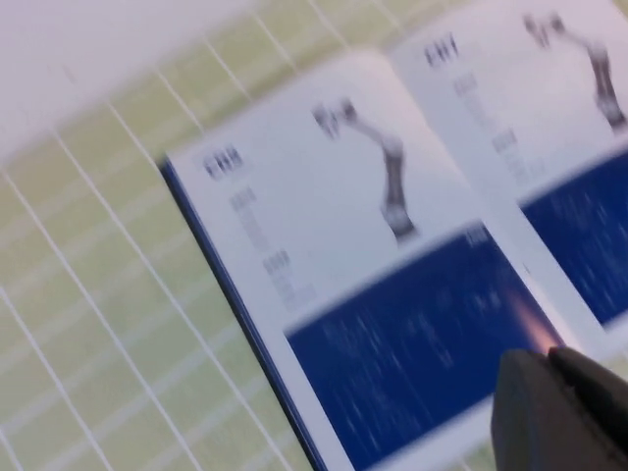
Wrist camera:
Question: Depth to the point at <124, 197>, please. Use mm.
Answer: Roughly 478 mm.

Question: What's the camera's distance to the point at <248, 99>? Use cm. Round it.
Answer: 51 cm.

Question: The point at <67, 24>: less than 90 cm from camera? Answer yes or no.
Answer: yes

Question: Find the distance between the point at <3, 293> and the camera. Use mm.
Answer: The point at <3, 293> sits about 451 mm away.

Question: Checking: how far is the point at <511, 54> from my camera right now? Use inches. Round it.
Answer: 20 in.

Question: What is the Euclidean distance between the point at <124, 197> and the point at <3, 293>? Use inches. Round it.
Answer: I'd say 5 in.

